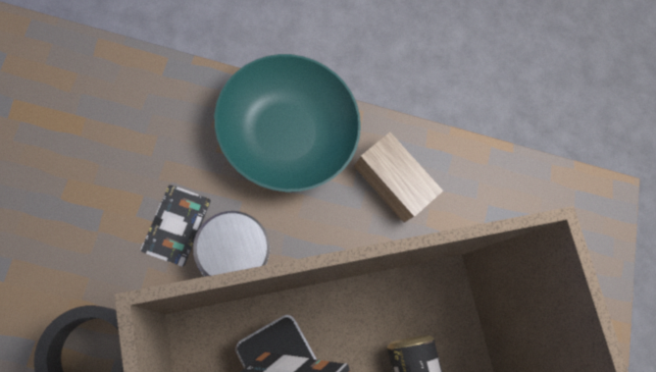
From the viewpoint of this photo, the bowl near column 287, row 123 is 67.8 cm away.
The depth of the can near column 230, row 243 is 59.3 cm.
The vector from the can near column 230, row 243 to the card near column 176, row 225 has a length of 7.9 cm.
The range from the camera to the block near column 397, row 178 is 64.5 cm.
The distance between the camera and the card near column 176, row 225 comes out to 62.4 cm.
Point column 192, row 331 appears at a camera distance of 59.2 cm.
